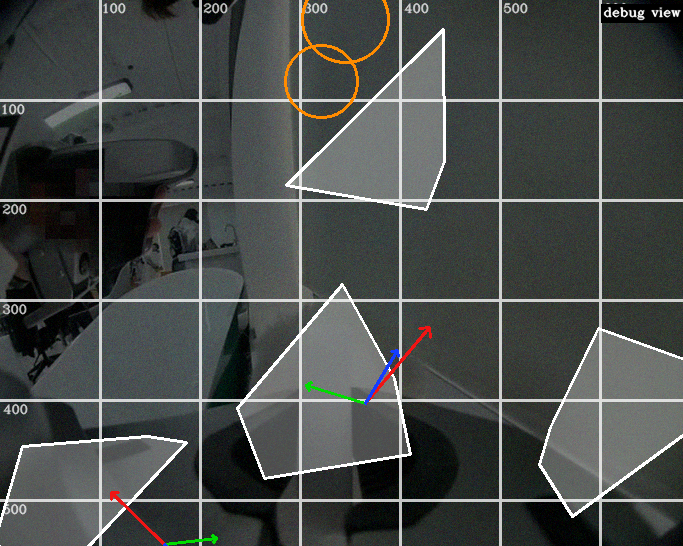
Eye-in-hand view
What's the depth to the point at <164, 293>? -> 71.6 centimeters
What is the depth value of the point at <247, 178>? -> 47.5 centimeters
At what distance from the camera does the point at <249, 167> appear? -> 47.3 centimeters
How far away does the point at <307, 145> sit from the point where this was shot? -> 42.8 centimeters
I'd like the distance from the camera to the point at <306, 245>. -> 50.6 centimeters
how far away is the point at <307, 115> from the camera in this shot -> 40.1 centimeters
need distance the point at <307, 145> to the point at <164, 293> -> 91.7 centimeters
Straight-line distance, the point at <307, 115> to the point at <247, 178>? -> 22.8 centimeters
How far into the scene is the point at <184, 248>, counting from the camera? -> 114.6 centimeters
